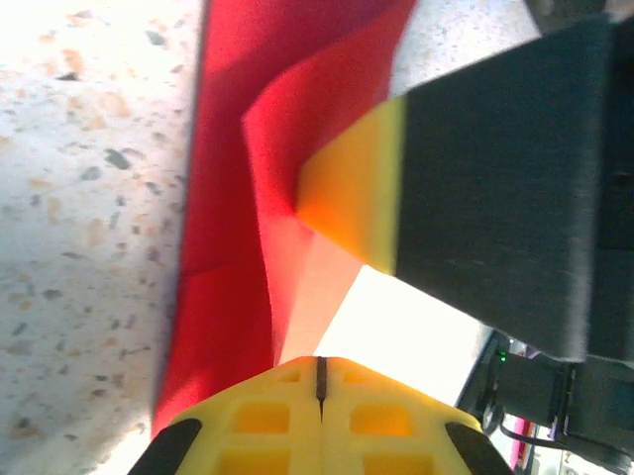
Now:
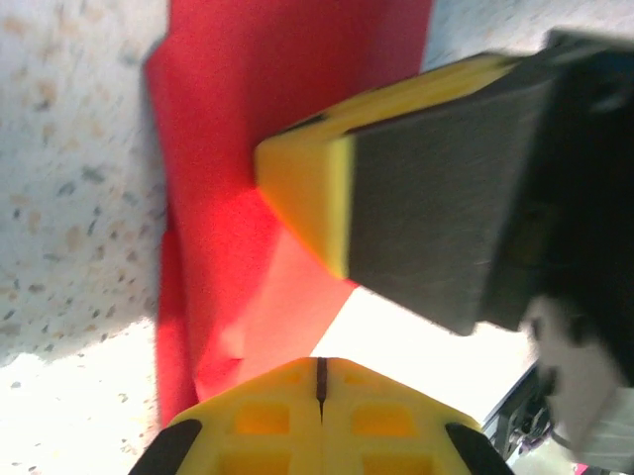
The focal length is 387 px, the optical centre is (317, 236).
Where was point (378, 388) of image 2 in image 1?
on the gripper
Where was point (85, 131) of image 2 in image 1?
[111, 109]
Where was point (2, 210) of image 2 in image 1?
[19, 195]
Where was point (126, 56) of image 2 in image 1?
[152, 34]
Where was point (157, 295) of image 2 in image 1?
[176, 300]
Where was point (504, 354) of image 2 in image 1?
[457, 355]
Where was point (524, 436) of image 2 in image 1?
hidden
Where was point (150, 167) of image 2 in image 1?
[172, 155]
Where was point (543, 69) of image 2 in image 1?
moved
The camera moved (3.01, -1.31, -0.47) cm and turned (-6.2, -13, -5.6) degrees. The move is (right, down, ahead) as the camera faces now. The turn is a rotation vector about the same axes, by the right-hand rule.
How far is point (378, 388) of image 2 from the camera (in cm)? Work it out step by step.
In image 1: it moves with the camera, so can't triangulate
Estimated depth ~ 7.4 cm
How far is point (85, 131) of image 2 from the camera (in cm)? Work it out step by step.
In image 1: (111, 109)
Lens distortion: small
With the camera's turn undone = (111, 109) rotated by (6.2, 13, 5.6) degrees = (221, 59)
Shift in x = 221 - 85 = 136 px
Pixels from centre = 221 - 317 = -96 px
Depth = (focal length * move right - pixels from centre * move ahead) / shift = (387 * 3.01 - (-96) * (-0.47)) / 136 = (1164.87 - 45.12) / 136 = 1119.75 / 136 = 8.2 cm
